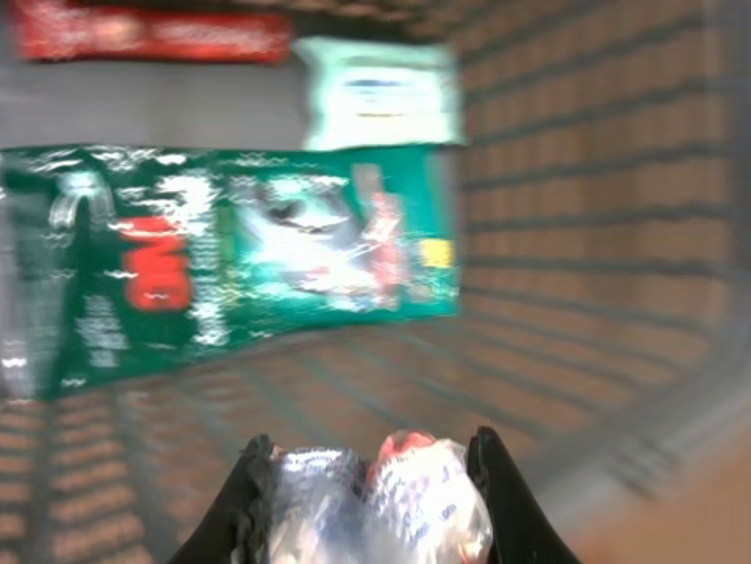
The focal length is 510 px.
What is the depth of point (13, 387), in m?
0.274
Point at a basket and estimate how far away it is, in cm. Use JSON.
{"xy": [614, 185], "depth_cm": 33.1}
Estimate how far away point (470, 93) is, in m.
0.410
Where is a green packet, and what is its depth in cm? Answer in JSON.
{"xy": [193, 251], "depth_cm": 31.7}
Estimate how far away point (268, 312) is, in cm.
34.2
